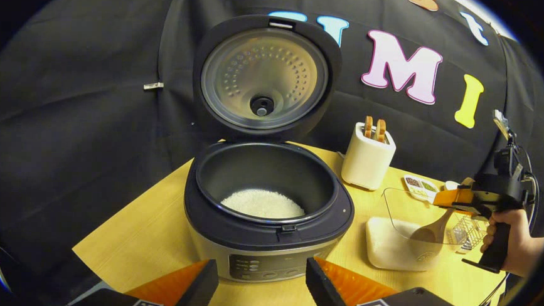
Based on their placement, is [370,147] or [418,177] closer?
[370,147]

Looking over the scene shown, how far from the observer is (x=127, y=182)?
71.4 centimetres

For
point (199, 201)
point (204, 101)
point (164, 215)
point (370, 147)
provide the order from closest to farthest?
point (199, 201) → point (204, 101) → point (164, 215) → point (370, 147)

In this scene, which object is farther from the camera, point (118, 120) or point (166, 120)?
point (166, 120)

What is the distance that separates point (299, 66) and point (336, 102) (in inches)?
19.38

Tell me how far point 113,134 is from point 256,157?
65.9 centimetres

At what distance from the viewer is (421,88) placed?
0.60 meters

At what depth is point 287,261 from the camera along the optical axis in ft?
0.64

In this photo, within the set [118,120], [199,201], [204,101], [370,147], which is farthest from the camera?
[118,120]

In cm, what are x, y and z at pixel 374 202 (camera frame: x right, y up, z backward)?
(28.7, -14.7, -48.7)

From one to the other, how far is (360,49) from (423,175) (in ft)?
2.21

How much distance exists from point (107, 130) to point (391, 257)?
0.97 m

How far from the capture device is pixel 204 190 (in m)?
0.22

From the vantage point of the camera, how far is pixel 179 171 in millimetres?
518

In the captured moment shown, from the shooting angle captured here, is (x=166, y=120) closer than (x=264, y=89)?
No

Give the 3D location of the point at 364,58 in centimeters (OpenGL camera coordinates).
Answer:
(35.9, 42.6, -63.9)

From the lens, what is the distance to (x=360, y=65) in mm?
655

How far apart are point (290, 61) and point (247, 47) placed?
7.1 centimetres

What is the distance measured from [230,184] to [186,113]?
0.67m

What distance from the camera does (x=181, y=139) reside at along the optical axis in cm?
90.5

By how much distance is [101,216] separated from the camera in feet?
1.88

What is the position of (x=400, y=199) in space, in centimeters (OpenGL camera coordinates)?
(37.8, -14.2, -48.4)

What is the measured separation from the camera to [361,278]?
92 mm
